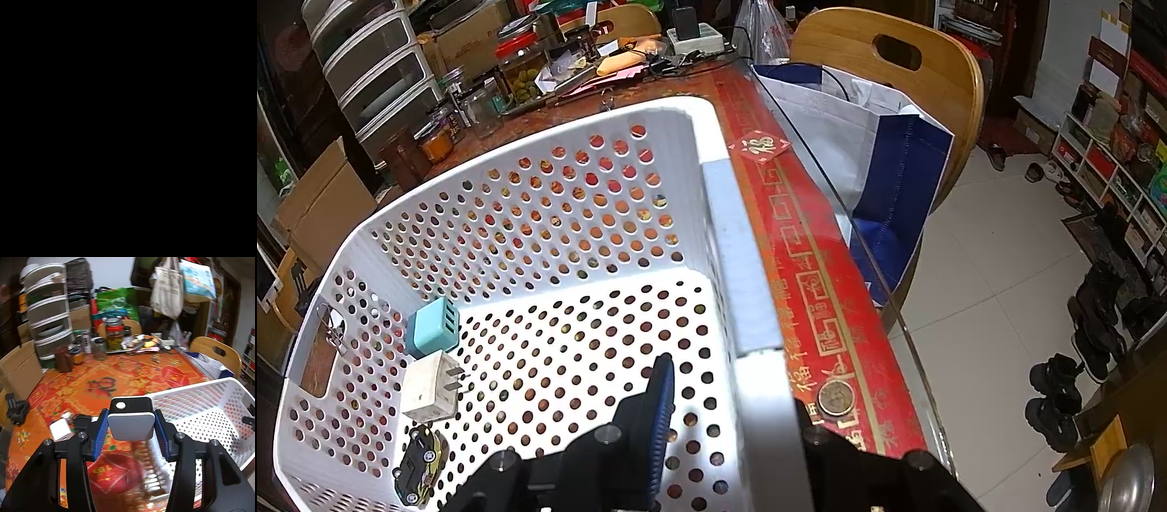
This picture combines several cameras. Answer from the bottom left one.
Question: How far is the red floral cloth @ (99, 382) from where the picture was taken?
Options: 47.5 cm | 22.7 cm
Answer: 47.5 cm

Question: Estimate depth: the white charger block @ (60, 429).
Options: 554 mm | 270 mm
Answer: 270 mm

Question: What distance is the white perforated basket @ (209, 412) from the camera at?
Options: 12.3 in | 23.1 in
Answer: 12.3 in

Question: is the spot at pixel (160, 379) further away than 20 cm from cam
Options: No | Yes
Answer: Yes

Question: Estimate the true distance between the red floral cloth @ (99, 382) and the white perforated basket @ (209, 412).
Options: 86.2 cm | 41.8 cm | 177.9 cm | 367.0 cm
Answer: 41.8 cm

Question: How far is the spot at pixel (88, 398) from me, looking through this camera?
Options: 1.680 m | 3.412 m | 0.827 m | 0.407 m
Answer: 0.407 m

